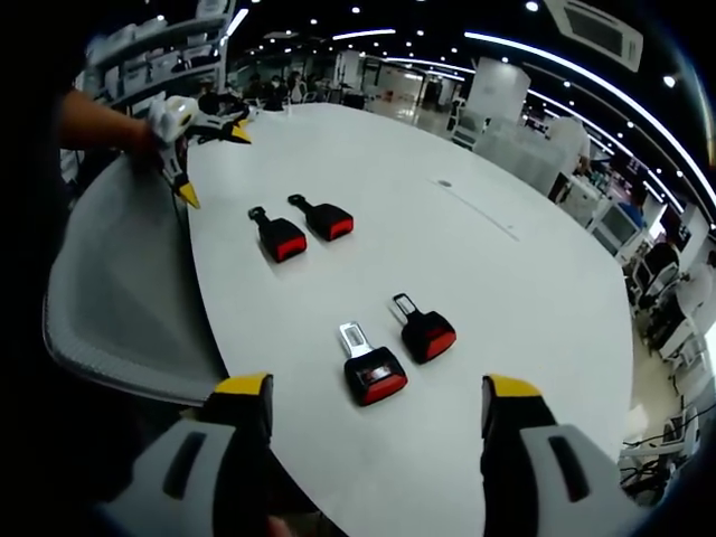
Question: The spot at (439,331) and the spot at (331,467): distance, in cm? Reply in plain English.
Answer: About 17.1cm, straight-line.

Question: Camera-to-spot at (331,467) range, in cm? Reply in plain English.
Answer: I'd estimate 15.3cm.

Question: How far from the camera would you say the spot at (345,433) is, in cm? Reply in plain English.
Answer: The camera is 17.7cm from the spot at (345,433).

Question: What is the true 3D distance from the spot at (394,476) to the spot at (321,158), in cm? Reply in plain English.
Answer: Best guess: 69.1cm.

Question: Looking at this photo, what's the depth of the spot at (439,331), in cm? Reply in plain English.
Answer: Roughly 23.5cm from the viewpoint.

Question: How far apart are the spot at (311,184) and the spot at (345,433) in real space, point to point, in cm? Reply in plain English.
Answer: The distance is about 46.2cm.

Question: Can you see whether the spot at (321,158) or the spot at (311,184) is farther from the camera? Reply in plain English.
Answer: The spot at (321,158) is further away.

